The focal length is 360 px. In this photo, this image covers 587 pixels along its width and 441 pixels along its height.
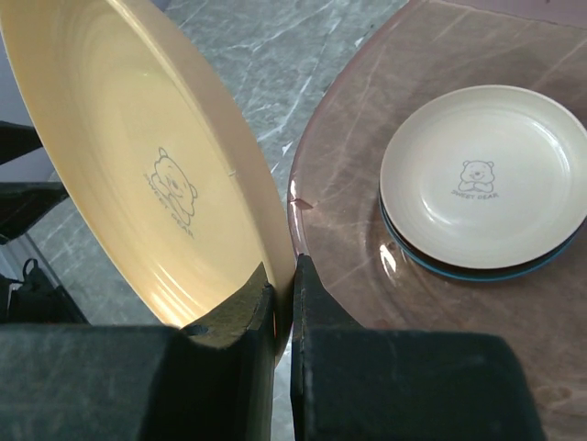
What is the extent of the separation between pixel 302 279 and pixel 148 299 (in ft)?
0.528

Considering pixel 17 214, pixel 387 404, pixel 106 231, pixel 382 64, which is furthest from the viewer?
pixel 382 64

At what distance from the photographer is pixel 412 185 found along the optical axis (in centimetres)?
40.1

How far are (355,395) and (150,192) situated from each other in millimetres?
196

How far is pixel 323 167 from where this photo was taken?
0.504 metres

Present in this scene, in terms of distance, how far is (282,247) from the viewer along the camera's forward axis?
0.383ft

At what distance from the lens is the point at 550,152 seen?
0.351 metres

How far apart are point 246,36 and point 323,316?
0.680 meters

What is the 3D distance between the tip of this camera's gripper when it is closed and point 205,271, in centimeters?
7.2

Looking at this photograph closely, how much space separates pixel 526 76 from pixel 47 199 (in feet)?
1.826

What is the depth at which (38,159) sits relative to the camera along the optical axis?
0.778m

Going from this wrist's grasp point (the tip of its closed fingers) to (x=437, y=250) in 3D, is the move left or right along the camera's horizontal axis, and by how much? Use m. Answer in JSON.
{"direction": "right", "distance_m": 0.143}

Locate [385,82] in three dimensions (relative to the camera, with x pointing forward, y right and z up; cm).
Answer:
(50.3, 11.9, 19.1)

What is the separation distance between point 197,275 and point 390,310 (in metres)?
0.267

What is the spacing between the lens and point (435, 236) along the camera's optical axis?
37.4 cm

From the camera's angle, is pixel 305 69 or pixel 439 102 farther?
pixel 305 69

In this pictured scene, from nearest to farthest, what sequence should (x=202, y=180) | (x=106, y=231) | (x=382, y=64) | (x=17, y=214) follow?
1. (x=202, y=180)
2. (x=106, y=231)
3. (x=17, y=214)
4. (x=382, y=64)

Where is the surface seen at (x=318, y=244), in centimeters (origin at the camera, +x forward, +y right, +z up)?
(47.1, 2.4, -3.4)

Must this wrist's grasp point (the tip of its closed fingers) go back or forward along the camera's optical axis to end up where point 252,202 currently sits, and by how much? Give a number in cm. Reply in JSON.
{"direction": "back", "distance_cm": 4.4}

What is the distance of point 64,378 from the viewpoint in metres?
0.032

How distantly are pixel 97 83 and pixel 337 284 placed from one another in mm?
339

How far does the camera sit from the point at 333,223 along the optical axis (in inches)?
18.55

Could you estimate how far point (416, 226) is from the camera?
38.2 centimetres

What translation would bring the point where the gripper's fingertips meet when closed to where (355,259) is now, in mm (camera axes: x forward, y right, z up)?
(295, 73, -32)

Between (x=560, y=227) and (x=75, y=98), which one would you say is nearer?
(x=75, y=98)

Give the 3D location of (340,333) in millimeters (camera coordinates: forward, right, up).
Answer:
(35, 4, -11)

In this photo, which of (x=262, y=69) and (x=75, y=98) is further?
(x=262, y=69)
